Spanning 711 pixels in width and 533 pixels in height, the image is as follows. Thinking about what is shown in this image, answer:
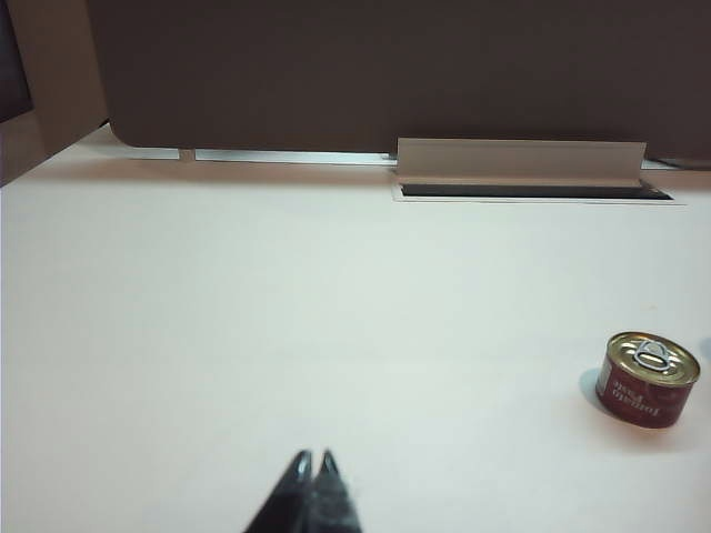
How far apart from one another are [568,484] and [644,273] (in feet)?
0.985

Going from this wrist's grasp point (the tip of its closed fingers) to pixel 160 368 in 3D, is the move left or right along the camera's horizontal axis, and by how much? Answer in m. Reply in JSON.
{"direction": "left", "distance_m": 0.135}

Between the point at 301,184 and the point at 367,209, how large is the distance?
0.411ft

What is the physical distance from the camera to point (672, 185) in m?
0.748

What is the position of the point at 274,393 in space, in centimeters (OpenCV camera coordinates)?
(-6.1, 8.5, 34.0)

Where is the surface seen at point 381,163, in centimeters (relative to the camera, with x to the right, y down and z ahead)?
(2.7, -16.7, 80.7)

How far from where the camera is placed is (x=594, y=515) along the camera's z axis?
0.266 meters

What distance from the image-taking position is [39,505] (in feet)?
0.857

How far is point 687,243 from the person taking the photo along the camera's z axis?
1.874 ft

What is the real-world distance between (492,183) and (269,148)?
13.29 inches

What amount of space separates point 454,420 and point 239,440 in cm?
13.4

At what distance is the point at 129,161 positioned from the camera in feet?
2.538

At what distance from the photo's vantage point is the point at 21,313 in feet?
1.350

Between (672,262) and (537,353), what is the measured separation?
0.249m

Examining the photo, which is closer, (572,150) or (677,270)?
(677,270)

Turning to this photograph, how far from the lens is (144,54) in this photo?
0.694m

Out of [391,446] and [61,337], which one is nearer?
[391,446]

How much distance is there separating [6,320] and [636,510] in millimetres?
459

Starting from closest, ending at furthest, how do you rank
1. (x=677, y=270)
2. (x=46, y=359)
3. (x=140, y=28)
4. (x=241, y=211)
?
(x=46, y=359) < (x=677, y=270) < (x=241, y=211) < (x=140, y=28)

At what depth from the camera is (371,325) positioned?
412 mm

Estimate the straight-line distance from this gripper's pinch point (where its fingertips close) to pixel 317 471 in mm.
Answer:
207

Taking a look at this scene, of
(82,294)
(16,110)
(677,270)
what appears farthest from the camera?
(16,110)

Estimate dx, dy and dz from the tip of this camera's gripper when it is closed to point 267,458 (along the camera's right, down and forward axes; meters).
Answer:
(-0.047, 0.072, 0.197)

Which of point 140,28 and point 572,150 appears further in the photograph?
point 572,150

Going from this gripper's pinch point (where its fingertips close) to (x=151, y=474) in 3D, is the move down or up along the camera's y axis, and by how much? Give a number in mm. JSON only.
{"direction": "down", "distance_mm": 77}

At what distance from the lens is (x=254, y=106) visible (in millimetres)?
734

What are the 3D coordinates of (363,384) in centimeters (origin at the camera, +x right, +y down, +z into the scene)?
(-0.1, 8.1, 34.9)
